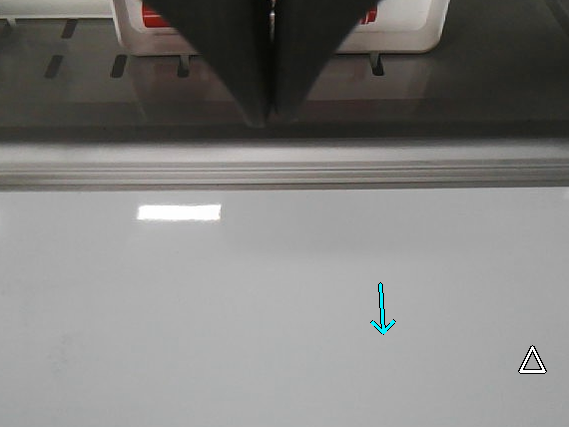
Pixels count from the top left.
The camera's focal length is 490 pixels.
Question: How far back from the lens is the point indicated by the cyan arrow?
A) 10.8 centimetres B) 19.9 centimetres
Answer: B

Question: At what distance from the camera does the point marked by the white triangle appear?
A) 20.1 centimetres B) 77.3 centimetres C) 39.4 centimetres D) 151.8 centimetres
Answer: A

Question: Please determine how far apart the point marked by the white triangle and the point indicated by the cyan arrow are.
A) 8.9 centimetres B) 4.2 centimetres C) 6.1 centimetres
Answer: C

